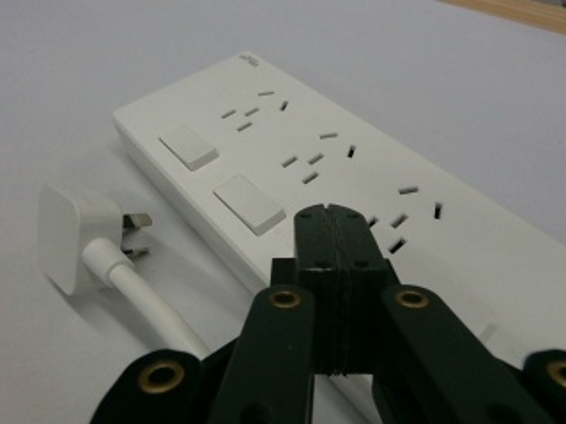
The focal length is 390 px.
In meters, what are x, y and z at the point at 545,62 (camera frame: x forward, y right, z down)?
(0.241, 0.169, -0.096)

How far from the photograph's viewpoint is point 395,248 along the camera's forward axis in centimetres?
13.2

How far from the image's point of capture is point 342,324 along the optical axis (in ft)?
0.256

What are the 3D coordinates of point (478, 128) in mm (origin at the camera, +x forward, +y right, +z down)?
(205, 106, -45)

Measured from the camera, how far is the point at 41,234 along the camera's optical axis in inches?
5.81

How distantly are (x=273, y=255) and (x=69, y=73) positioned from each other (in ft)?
0.704

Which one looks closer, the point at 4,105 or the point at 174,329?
the point at 174,329

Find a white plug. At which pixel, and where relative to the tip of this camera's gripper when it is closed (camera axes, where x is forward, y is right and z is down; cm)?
(73, 232), offset (1.7, -8.2, 0.0)

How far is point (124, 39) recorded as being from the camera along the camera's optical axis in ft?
0.924

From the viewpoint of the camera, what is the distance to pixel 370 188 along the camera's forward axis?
14.8 cm

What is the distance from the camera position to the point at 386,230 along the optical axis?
13.5 centimetres

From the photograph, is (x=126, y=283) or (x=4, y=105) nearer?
(x=126, y=283)

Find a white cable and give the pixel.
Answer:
[149, 306]

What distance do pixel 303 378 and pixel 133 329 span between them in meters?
0.109

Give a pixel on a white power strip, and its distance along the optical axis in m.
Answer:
(326, 166), 0.156 m

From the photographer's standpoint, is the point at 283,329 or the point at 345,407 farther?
the point at 345,407

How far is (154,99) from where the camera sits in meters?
0.191

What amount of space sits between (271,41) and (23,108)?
0.163 metres

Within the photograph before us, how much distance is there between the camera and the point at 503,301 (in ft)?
0.384

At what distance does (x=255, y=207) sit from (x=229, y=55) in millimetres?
161
